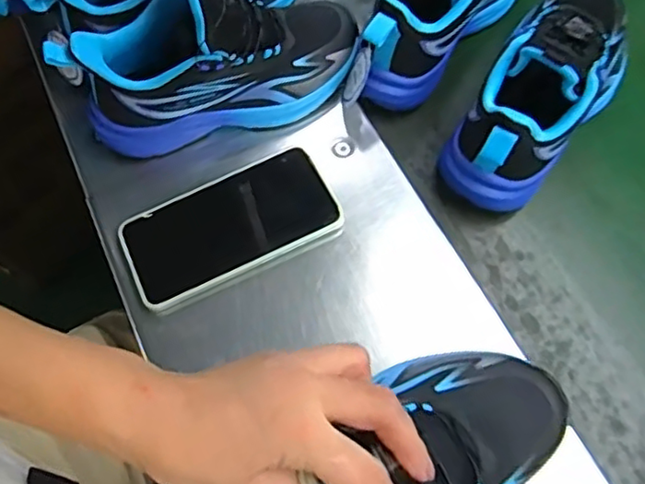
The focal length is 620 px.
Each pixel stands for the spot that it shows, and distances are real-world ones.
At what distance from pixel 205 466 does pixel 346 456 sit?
61 millimetres

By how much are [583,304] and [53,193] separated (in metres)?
0.79

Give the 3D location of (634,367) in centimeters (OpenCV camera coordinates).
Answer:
(20.8, 8.2, 48.0)

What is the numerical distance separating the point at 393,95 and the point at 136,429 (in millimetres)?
341

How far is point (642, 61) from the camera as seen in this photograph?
0.56 metres

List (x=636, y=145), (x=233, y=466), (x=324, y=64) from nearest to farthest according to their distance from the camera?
(x=233, y=466) < (x=324, y=64) < (x=636, y=145)

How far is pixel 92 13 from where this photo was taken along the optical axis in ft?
1.45

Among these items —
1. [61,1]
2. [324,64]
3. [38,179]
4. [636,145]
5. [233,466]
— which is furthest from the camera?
[38,179]

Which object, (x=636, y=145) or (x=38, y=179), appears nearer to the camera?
(x=636, y=145)

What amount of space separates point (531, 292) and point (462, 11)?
8.46 inches

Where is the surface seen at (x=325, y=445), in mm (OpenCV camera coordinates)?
(-1, 86, 282)

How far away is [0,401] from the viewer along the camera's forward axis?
0.27 meters

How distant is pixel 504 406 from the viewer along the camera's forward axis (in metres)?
0.39

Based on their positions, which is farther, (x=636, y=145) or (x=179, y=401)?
(x=636, y=145)

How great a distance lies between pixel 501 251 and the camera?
50.4 cm

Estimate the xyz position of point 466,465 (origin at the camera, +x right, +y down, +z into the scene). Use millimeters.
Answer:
(73, 117, 367)

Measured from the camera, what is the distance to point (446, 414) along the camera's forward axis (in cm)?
38.2

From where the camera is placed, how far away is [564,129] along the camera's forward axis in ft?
1.48

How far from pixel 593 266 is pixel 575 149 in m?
0.10

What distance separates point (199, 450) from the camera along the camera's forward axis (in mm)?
272

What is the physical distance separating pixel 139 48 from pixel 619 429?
1.390 feet

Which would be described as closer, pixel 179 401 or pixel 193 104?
pixel 179 401

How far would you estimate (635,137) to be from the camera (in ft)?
1.78
